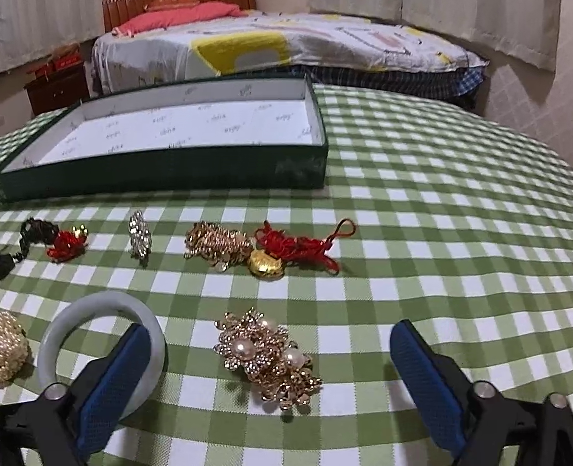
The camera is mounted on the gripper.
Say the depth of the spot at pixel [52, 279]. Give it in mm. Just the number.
151
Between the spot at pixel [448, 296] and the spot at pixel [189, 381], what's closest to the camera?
spot at pixel [189, 381]
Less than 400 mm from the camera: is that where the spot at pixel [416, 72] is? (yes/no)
no
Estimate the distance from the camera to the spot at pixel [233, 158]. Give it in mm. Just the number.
200
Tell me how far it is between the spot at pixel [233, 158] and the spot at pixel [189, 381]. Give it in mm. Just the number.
142
